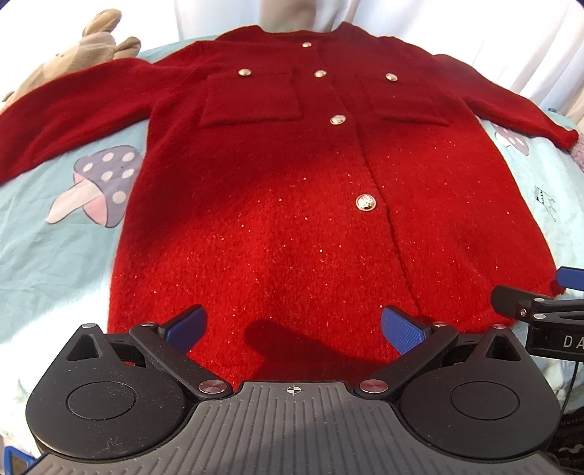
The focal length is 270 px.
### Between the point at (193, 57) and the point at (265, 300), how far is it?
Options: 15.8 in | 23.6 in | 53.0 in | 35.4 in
15.8 in

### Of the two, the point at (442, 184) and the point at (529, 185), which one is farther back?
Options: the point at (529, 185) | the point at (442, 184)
the point at (529, 185)

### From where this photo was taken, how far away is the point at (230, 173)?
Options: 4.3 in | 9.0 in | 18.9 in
9.0 in

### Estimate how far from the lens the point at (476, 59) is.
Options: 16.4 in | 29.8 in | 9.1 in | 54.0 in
16.4 in

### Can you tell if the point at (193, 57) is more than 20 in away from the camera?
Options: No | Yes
No

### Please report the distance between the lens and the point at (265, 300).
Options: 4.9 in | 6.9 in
6.9 in

